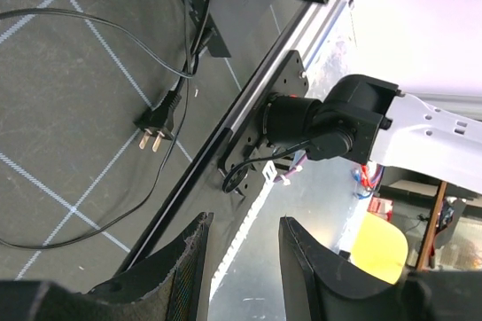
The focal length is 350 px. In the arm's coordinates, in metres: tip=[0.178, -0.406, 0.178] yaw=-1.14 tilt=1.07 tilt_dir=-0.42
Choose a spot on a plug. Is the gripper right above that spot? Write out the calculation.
Plug: pixel (157, 122)
Spot straight below the gripper: (55, 165)
Error right in the image ≈ 0.081 m
Error up in the image ≈ 0.023 m
Image right, in the arm's axes = (cos(yaw), sin(yaw)) = (cos(-1.14), sin(-1.14)) = (0.418, -0.909)
Image up, in the arm's axes = (-sin(yaw), cos(yaw)) = (0.909, 0.418)
Move = error right · image right + error up · image up = 0.081 · (0.418, -0.909) + 0.023 · (0.909, 0.418) = (0.055, -0.064) m
New position = tip + move = (0.178, -0.406) + (0.055, -0.064) = (0.233, -0.470) m
Distance to move = √(0.055² + (-0.064)²) = 0.084 m
Lined up (within 0.02 m)? 0.084 ≥ 0.02, so no
